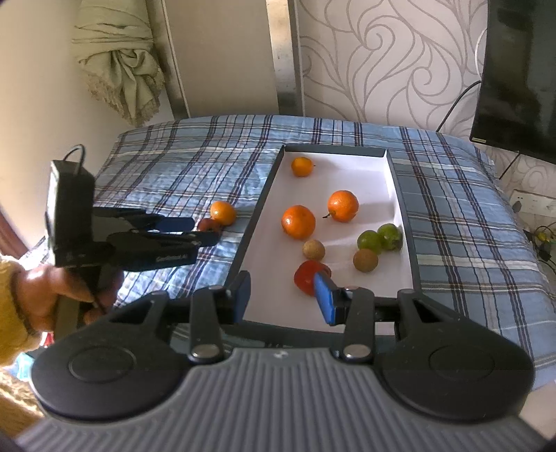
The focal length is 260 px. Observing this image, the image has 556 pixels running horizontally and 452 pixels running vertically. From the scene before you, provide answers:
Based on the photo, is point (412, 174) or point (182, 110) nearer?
point (412, 174)

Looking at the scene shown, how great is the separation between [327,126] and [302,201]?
0.795 ft

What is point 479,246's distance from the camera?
27.2 centimetres

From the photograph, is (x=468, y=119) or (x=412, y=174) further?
(x=468, y=119)

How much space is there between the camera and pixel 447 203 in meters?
0.337

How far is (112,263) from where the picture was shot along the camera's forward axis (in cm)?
18.4

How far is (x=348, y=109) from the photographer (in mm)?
650

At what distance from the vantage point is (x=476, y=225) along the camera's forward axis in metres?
0.299

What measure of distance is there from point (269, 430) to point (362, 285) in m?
0.240

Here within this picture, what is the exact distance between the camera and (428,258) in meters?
0.272

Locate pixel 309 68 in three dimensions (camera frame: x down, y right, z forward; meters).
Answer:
(-0.379, 0.072, 0.595)

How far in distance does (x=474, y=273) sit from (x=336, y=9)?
612mm

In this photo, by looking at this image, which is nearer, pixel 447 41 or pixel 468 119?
pixel 447 41

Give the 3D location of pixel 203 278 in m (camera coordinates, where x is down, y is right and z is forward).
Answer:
(0.074, -0.089, 0.279)

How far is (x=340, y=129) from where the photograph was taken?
51.6cm

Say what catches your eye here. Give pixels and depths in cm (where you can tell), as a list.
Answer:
- red fruit (310,276)
- curtain (122,70): 52.3 cm
- white floor (348,174): 40.5 cm

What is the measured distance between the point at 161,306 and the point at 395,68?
68.8cm

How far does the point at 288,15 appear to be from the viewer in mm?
455
